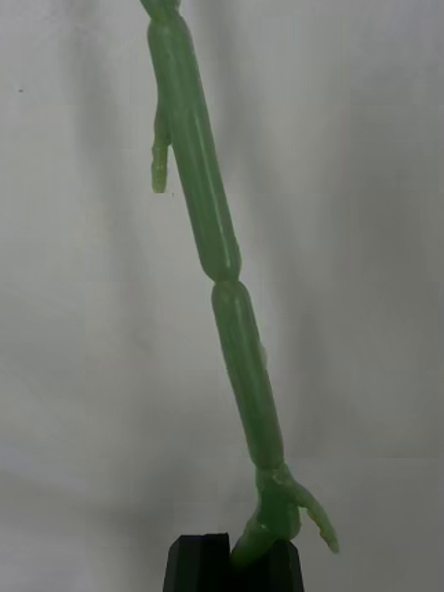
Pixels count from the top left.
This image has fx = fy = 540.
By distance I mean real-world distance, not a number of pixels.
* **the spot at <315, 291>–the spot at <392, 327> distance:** 2 centimetres.
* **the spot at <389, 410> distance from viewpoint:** 14 centimetres.
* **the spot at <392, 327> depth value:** 13 centimetres.
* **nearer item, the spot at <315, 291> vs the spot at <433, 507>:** The spot at <315, 291>.
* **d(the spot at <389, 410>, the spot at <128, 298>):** 7 centimetres.
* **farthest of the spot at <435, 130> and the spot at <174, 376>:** The spot at <174, 376>.
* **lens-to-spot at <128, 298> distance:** 13 centimetres.
